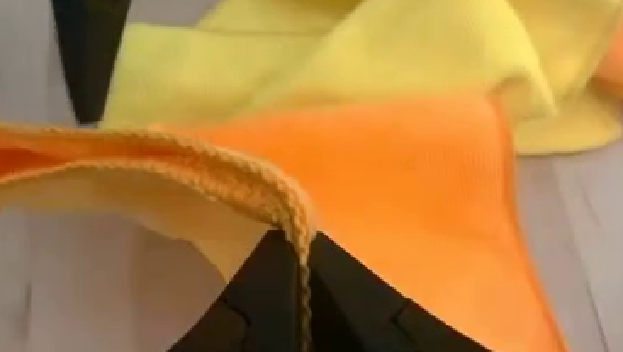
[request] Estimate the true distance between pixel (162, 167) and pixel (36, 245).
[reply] Approximately 0.173m.
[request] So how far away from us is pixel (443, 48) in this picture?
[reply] Approximately 0.270m.
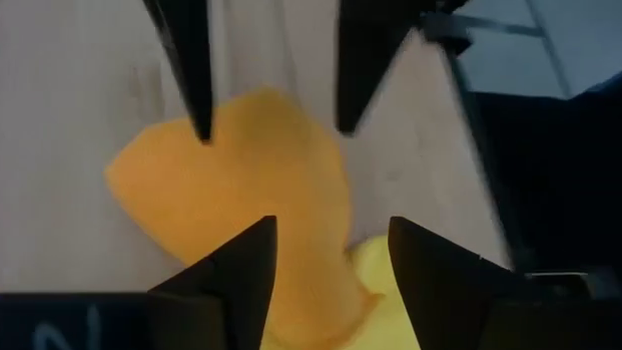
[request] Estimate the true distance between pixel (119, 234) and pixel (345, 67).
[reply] Approximately 0.143m.
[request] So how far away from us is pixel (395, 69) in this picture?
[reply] Approximately 0.276m.
